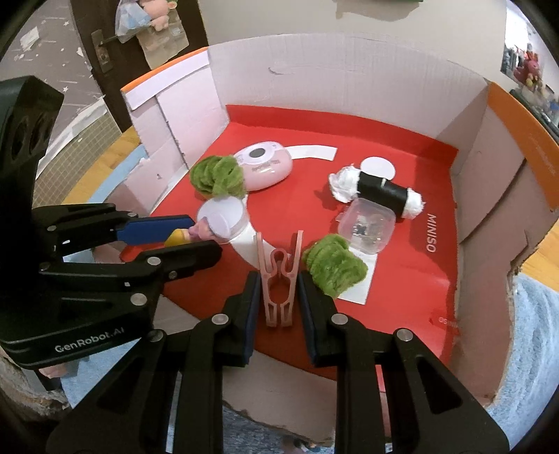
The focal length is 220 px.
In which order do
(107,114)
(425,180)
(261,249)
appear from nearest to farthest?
(261,249) < (425,180) < (107,114)

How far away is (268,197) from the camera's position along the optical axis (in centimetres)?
16.8

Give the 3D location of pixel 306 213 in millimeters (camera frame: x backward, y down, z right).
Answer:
(-156, -7, 21)

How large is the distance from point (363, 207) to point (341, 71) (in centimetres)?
12.1

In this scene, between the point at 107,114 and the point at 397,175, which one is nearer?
the point at 397,175

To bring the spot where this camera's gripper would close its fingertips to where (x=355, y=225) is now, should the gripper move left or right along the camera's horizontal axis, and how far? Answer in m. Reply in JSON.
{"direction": "right", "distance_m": 0.049}

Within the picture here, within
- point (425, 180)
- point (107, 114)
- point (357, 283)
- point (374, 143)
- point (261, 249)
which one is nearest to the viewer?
point (357, 283)

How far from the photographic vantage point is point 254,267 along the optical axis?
134 millimetres

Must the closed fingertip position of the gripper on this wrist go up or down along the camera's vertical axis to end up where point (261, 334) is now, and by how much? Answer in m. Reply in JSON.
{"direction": "down", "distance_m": 0.025}

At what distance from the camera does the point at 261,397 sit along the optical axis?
8.7 centimetres

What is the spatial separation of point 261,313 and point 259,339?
1.6 cm

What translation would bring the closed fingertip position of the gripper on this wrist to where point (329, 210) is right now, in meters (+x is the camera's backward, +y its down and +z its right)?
(-0.025, -0.045, 0.037)

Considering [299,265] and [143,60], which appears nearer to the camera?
[299,265]

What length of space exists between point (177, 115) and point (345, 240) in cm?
18.3

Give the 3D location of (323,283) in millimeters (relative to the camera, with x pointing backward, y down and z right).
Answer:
(-106, 31, 23)

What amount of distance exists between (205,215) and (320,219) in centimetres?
8.2

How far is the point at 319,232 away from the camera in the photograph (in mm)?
145

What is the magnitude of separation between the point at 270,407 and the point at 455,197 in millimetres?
208

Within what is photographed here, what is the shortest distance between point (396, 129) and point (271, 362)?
0.207 meters

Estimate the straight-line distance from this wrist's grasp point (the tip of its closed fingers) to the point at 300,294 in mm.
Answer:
28

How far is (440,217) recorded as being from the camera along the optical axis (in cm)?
13.3

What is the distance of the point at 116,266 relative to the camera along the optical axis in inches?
2.97

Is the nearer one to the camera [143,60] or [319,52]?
[319,52]

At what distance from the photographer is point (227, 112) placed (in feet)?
0.752

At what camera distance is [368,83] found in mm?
145

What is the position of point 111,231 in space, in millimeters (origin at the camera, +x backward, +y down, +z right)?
(-113, 6, -112)

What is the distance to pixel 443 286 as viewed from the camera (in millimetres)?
104
